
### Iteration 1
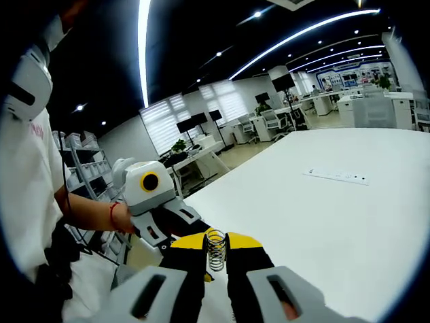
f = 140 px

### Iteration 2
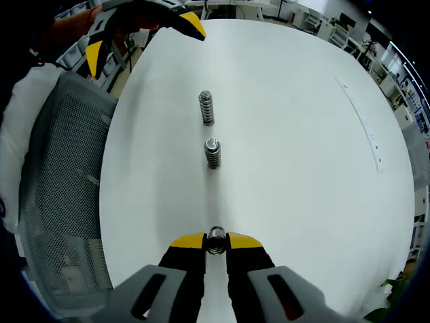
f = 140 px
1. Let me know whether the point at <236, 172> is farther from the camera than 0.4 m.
No
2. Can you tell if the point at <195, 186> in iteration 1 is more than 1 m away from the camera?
Yes
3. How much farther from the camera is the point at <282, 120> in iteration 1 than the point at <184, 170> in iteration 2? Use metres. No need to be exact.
3.2 m
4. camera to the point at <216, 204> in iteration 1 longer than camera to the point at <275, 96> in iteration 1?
No
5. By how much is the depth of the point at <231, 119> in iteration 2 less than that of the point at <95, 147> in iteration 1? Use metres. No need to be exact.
2.2 m
